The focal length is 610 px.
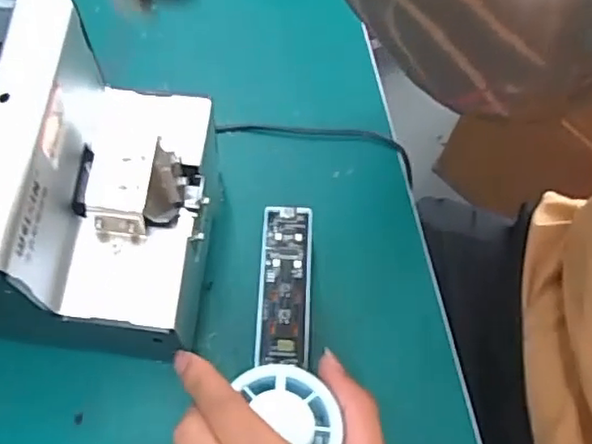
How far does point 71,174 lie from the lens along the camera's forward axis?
0.956ft

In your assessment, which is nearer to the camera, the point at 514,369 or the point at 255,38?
the point at 255,38

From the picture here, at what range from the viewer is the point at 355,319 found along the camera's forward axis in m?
0.38

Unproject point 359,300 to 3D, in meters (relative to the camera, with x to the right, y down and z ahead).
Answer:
(0.039, 0.050, 0.388)

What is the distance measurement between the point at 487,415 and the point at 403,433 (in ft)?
0.72

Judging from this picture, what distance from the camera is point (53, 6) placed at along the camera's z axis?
0.25 meters

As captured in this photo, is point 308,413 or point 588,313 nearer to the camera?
point 308,413

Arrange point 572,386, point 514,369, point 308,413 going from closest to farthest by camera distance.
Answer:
point 308,413, point 572,386, point 514,369

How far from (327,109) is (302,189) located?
0.171ft

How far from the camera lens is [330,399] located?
0.918 feet

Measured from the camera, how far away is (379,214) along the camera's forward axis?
15.66 inches

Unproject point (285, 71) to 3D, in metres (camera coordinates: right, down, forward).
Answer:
(-0.008, -0.092, 0.393)

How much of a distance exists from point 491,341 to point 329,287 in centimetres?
23.3

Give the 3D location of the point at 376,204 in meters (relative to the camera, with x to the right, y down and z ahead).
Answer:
(0.049, -0.010, 0.399)

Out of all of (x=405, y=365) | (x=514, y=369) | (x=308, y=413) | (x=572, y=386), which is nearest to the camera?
(x=308, y=413)

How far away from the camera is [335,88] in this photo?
39.6cm

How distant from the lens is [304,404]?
0.28 metres

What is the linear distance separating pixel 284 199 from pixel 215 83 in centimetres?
8.5

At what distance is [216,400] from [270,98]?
0.21m

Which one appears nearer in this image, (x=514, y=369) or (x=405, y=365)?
(x=405, y=365)

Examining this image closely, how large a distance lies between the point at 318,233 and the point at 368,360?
86mm

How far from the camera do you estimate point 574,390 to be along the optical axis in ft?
1.43

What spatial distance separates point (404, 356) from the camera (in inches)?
14.64
